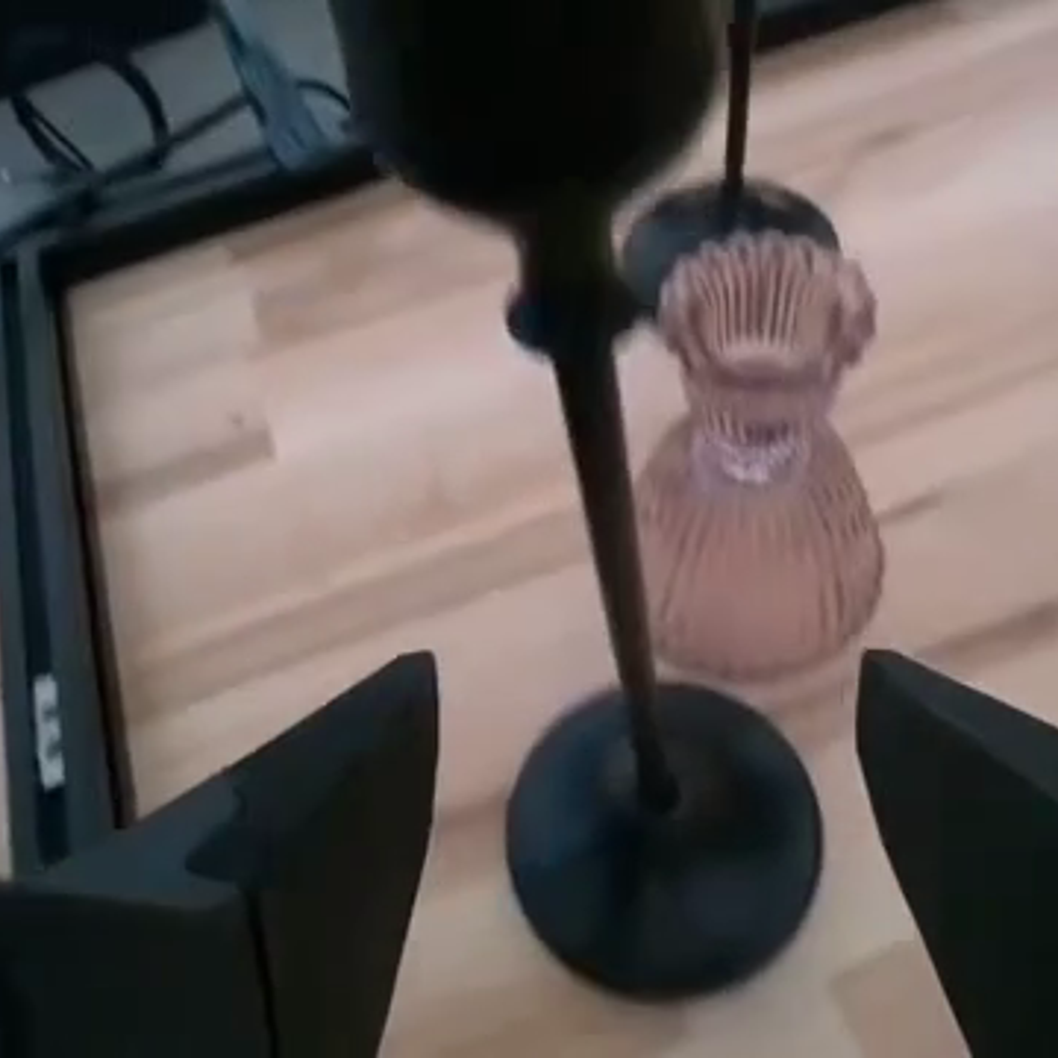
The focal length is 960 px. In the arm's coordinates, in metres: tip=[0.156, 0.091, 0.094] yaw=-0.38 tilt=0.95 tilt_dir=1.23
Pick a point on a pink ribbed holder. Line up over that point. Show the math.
Pink ribbed holder: pixel (756, 468)
Going straight down, the gripper lands at: (646, 917)
Offset right in the image ≈ 0.025 m
Offset up in the image ≈ 0.079 m
Image right, in the arm's axes = (cos(yaw), sin(yaw)) = (cos(-0.38), sin(-0.38)) = (0.929, -0.371)
Image up, in the arm's axes = (-sin(yaw), cos(yaw)) = (0.371, 0.929)
Move = offset right · image right + offset up · image up = 0.025 · (0.929, -0.371) + 0.079 · (0.371, 0.929) = (0.053, 0.064) m
New position = tip + move = (0.156, 0.091) + (0.053, 0.064) = (0.209, 0.155) m
Distance to move = √(0.053² + 0.064²) = 0.083 m
Lined up already (within 0.02 m)? 0.083 ≥ 0.02, so no
